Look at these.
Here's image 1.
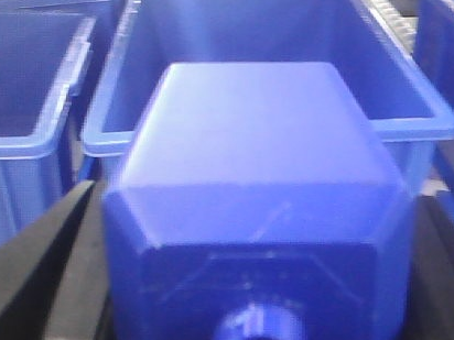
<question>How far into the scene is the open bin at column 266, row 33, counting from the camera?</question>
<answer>roughly 34.0 inches</answer>
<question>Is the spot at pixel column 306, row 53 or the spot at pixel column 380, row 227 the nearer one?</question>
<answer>the spot at pixel column 380, row 227</answer>
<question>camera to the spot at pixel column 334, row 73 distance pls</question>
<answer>roughly 4.9 inches</answer>
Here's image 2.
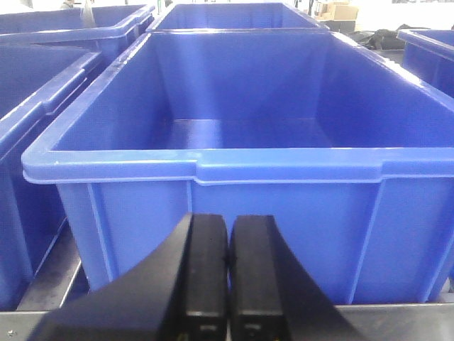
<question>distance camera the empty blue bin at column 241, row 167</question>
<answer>roughly 9.0 inches</answer>
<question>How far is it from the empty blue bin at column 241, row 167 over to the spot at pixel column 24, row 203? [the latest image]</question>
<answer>roughly 7.7 inches</answer>
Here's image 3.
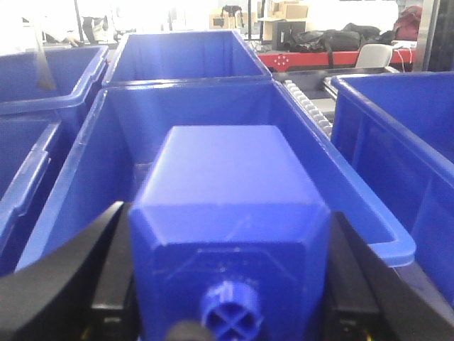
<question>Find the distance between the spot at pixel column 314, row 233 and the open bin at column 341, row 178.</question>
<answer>roughly 15.0 inches</answer>
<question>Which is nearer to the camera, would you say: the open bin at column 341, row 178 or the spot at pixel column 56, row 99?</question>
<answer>the open bin at column 341, row 178</answer>
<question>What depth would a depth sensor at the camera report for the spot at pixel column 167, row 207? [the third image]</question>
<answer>roughly 3.0 inches</answer>
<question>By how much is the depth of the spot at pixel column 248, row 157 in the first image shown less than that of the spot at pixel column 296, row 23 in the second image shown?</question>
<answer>29.8 inches</answer>
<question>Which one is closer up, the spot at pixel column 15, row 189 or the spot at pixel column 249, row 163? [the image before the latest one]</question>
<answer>the spot at pixel column 249, row 163</answer>
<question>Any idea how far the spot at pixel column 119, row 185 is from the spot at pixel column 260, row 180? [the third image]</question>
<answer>roughly 23.6 inches</answer>
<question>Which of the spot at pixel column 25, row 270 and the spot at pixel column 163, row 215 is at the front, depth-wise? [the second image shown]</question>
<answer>the spot at pixel column 163, row 215</answer>
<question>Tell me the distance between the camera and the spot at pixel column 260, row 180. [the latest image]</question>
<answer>roughly 3.4 inches</answer>
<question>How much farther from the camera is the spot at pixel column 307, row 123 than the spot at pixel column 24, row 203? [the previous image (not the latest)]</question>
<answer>roughly 14.7 inches</answer>
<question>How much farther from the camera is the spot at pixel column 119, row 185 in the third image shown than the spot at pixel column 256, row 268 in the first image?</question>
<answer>22.8 inches</answer>
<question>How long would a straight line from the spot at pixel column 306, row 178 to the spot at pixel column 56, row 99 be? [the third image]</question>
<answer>roughly 21.9 inches</answer>
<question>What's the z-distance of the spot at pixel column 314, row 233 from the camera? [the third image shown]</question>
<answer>roughly 2.8 inches</answer>
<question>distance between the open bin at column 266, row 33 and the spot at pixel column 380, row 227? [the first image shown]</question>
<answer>roughly 32.5 inches</answer>
